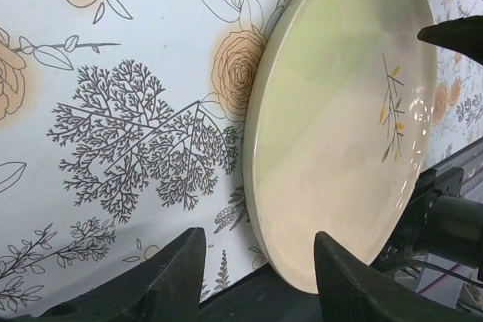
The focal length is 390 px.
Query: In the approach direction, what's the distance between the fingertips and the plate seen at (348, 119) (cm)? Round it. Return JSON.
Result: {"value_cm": 12}
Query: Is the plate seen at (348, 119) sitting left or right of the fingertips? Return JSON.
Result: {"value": "right"}
